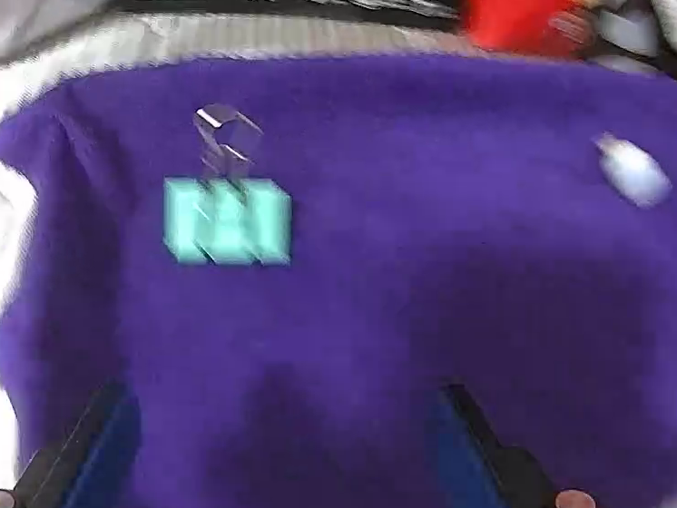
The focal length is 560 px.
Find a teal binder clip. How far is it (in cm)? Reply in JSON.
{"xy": [225, 216], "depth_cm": 20.4}
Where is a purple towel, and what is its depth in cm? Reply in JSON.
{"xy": [466, 245], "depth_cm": 22.5}
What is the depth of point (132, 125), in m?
0.222
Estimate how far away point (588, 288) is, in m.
0.219
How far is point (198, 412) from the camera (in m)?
0.180
